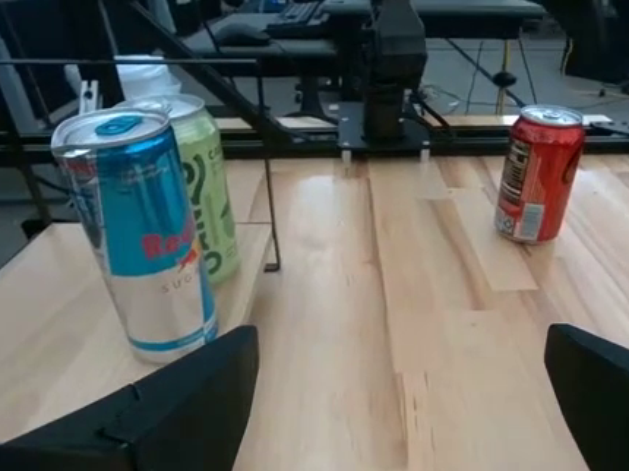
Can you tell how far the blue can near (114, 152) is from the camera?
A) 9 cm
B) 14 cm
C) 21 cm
C
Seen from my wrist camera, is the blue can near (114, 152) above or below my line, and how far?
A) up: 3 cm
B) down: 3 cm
A
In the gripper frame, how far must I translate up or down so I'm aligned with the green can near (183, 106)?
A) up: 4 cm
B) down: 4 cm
A
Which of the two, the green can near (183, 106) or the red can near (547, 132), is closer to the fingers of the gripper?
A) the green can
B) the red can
A
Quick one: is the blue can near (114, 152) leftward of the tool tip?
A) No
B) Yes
B
